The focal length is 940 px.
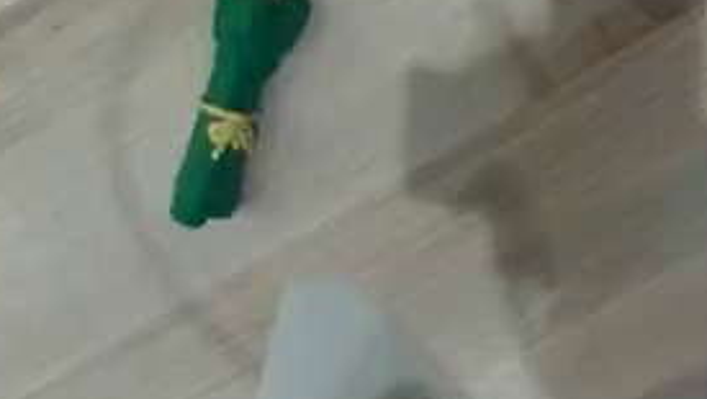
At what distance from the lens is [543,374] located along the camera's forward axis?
0.396m

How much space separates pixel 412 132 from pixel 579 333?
0.112 metres

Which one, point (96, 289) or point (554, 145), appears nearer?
point (554, 145)

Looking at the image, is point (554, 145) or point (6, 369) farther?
point (6, 369)

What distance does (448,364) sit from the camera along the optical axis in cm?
40.2

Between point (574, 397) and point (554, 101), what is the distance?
0.128 meters

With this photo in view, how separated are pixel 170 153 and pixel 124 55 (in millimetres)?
44

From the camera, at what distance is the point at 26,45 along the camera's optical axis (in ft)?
1.386

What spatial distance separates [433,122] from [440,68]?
0.075ft

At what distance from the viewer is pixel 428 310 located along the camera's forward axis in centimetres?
40.2

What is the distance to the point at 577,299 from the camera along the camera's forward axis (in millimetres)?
391

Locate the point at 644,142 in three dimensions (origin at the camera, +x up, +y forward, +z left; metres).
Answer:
(0.024, 0.381, -0.122)

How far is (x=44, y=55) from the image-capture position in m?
0.421

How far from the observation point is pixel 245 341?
1.368 feet

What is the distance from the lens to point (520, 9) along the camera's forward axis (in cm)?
38.6

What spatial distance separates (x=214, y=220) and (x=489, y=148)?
12.0 cm

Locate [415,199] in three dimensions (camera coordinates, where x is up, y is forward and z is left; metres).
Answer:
(0.000, 0.400, -0.027)

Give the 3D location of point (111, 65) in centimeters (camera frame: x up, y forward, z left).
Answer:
(5.6, 41.7, 9.8)

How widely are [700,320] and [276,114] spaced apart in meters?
0.201

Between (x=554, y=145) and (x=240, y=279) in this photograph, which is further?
(x=240, y=279)

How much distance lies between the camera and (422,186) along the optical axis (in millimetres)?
399
